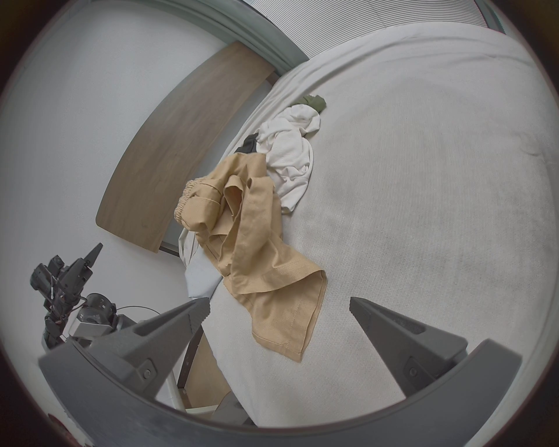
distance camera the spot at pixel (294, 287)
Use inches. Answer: Around 6.6 in
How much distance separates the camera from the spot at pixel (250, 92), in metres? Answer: Around 0.791 m
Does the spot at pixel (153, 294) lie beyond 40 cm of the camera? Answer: Yep
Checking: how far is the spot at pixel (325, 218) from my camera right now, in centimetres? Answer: Around 18.8 cm
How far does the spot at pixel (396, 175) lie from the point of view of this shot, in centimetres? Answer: Around 13.8 cm
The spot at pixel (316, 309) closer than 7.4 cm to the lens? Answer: Nope
